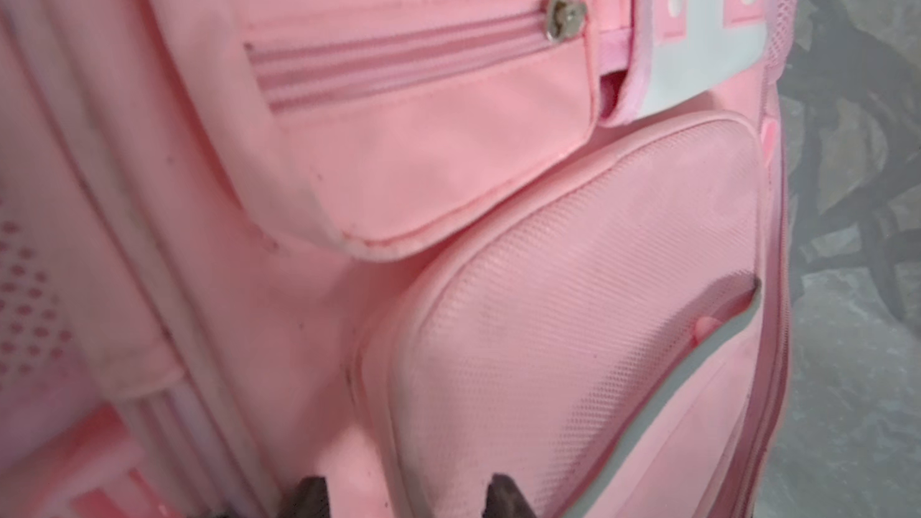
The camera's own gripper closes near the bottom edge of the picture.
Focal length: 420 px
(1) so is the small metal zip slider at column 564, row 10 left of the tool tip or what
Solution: no
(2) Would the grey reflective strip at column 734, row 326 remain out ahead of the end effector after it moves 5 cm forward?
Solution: yes
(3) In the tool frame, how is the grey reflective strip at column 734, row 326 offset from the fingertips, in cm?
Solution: It's 15.3 cm to the right, 2.5 cm down and 9.8 cm forward.
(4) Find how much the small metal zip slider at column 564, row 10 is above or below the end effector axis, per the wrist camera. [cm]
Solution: Should be 9.3 cm up.
